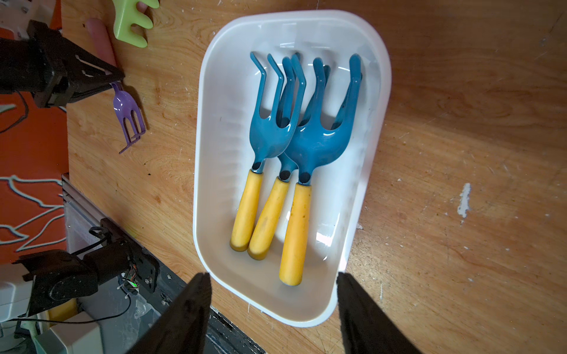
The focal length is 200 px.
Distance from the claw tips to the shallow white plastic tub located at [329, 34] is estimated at one hundred sixty-three millimetres.
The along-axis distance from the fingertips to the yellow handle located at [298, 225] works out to ninety-six millimetres.
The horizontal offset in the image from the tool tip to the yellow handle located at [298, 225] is nineteen millimetres right.
